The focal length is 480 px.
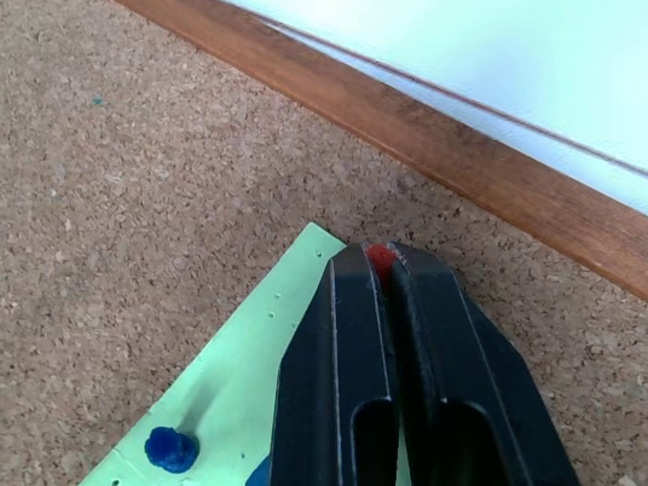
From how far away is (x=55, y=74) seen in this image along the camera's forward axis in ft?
0.477

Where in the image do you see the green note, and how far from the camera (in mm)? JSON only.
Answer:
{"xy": [239, 414], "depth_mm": 94}

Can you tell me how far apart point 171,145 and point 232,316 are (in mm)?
54

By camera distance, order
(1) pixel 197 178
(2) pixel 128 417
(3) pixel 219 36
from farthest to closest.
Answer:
(3) pixel 219 36 → (1) pixel 197 178 → (2) pixel 128 417

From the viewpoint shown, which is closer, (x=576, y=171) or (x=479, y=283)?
(x=479, y=283)

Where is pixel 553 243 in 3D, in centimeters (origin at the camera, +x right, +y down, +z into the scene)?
(5.1, 0.0, 10.7)

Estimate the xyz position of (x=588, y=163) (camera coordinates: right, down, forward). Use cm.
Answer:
(7.1, -2.1, 12.8)

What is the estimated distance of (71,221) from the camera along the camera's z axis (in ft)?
0.389

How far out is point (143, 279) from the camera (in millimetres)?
110

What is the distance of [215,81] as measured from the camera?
0.138 meters

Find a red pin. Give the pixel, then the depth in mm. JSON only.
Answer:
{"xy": [381, 258], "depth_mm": 95}

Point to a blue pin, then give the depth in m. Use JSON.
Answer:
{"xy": [171, 450], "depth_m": 0.085}

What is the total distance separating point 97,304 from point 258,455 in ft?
0.166

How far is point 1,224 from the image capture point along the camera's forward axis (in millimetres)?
120

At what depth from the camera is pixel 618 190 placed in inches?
4.88

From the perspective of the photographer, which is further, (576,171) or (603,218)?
(576,171)

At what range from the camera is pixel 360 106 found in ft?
0.417

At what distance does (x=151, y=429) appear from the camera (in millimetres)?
94

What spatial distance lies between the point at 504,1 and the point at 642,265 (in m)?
0.106
